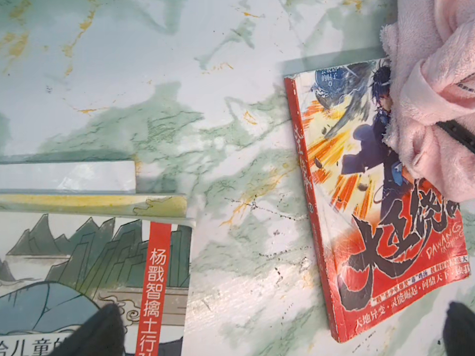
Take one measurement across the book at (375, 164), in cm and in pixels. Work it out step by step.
Actual size ≈ 20.1 cm
Opposite edges: (356, 63), (402, 309)
Size in the image = sqrt((402 - 356)^2 + (309 - 63)^2) = 250 px
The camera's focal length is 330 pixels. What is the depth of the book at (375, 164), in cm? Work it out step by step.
Depth = focal length * actual size / size in the image = 330 * 20.1 / 250 = 26.5 cm
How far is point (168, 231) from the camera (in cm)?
19.7
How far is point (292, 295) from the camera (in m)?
0.261
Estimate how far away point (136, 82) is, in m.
0.213
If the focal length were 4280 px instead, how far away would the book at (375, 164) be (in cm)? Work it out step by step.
Depth = focal length * actual size / size in the image = 4280 * 20.1 / 250 = 344.1 cm
